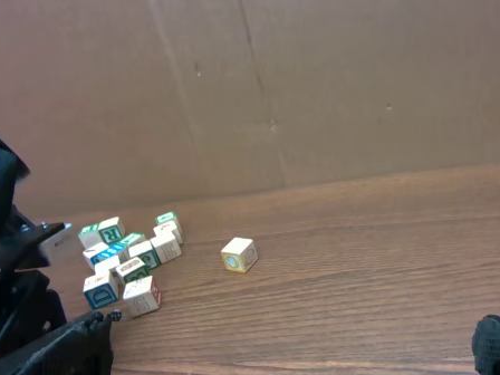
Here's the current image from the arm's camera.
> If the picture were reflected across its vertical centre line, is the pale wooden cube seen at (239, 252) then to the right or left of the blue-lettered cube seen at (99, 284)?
left
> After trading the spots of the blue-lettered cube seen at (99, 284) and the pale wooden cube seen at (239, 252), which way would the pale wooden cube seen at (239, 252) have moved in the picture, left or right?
left
